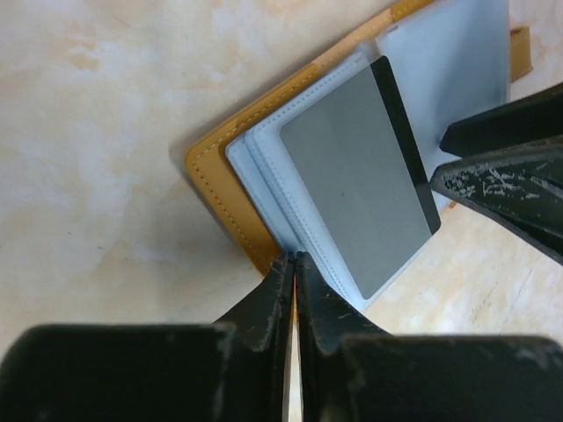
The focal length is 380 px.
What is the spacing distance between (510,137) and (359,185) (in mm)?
72

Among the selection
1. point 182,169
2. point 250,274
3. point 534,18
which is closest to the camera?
point 182,169

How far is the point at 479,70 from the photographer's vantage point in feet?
0.561

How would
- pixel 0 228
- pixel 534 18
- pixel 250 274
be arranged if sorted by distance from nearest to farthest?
pixel 0 228, pixel 250 274, pixel 534 18

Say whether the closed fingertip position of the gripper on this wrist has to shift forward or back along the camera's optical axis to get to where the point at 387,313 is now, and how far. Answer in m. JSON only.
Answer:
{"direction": "forward", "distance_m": 0.046}

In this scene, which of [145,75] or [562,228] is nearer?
[145,75]

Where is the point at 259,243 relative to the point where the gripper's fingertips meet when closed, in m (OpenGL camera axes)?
(-0.013, 0.007, 0.008)

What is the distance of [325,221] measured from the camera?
0.464 ft

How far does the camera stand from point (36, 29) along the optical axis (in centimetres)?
9.9

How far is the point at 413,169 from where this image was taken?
0.159 metres

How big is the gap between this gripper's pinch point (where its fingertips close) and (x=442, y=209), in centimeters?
8.3

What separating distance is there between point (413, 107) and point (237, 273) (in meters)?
0.099

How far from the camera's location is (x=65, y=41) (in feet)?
0.336

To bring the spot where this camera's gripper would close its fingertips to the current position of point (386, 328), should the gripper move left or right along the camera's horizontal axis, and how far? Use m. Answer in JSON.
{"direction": "right", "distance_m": 0.050}

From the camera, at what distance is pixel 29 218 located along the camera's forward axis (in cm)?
10.8

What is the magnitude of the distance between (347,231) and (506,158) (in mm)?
63

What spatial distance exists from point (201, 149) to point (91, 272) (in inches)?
2.03

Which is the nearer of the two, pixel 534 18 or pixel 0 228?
pixel 0 228

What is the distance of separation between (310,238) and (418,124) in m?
0.070

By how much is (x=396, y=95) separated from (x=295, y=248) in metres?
0.071

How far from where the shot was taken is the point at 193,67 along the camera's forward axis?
120 millimetres

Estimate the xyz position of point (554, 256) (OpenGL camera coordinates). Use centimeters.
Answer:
(10.4, -1.7, -13.9)

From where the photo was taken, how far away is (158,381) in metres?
0.031

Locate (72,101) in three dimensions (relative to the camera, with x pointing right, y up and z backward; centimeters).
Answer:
(-5.8, 3.0, -10.7)

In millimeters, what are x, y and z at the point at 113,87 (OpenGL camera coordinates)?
(-48, 36, -111)

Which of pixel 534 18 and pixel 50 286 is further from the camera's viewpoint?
pixel 534 18

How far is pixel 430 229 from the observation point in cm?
17.4
